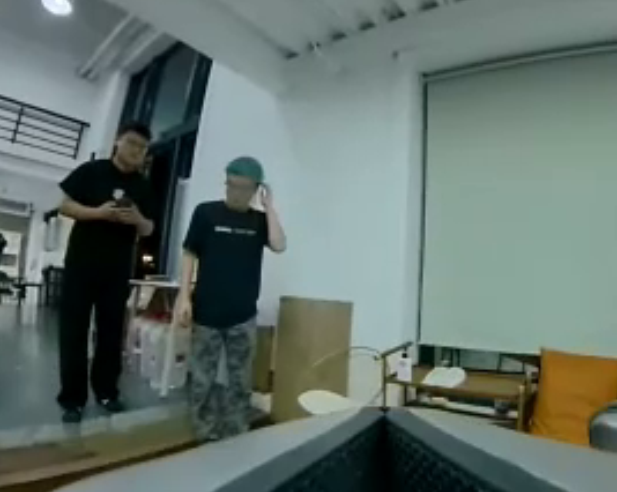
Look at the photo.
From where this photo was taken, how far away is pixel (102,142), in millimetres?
5226 mm or so.
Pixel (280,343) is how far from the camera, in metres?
Pixel (280,343) sits about 2.476 m away.
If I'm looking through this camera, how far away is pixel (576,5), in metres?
Its depth is about 1.329 m.
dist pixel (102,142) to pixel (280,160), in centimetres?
Somewhere around 402.7 cm.
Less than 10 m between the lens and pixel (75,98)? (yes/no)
yes
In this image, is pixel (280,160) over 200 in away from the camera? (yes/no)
no
